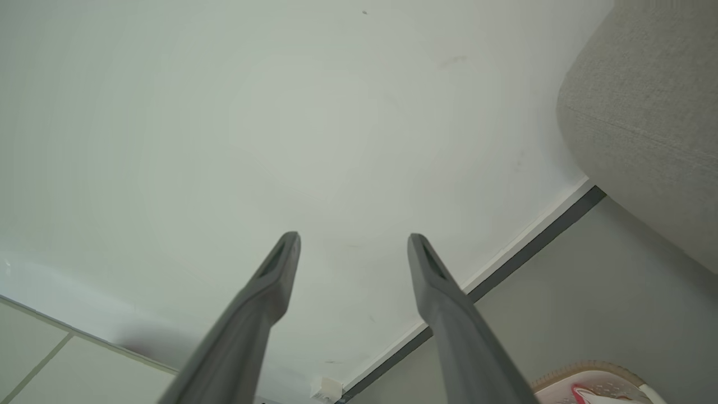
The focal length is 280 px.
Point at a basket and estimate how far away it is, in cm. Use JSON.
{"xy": [589, 370], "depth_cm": 33.4}
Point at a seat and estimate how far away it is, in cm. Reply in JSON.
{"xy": [645, 113], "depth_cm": 22.4}
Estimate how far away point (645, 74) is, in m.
0.226
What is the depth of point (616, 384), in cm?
31.1
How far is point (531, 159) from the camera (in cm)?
53.5
